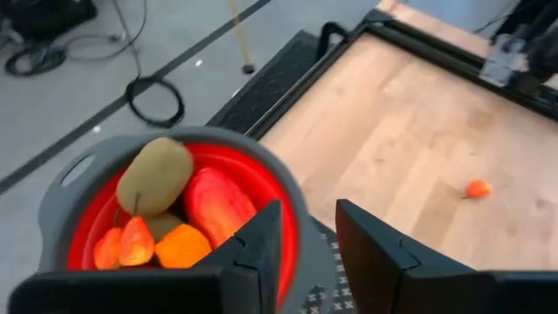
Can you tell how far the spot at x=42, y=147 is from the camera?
The depth is 146.7 centimeters.

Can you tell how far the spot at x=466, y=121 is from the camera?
The depth is 57.2 centimeters.

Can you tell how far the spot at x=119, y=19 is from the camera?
The depth is 203.0 centimeters.

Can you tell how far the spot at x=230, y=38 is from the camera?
The depth is 199.4 centimeters.

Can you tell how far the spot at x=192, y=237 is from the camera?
The depth is 22.4 centimeters.

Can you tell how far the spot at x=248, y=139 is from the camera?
The depth is 26.2 centimeters.

